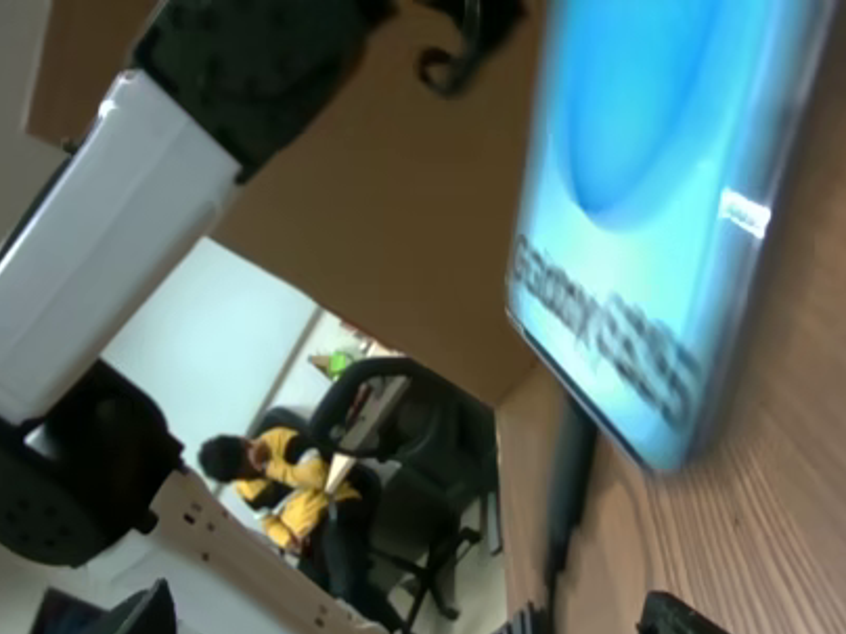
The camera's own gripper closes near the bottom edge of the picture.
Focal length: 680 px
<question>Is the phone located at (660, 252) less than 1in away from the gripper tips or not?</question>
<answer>no</answer>
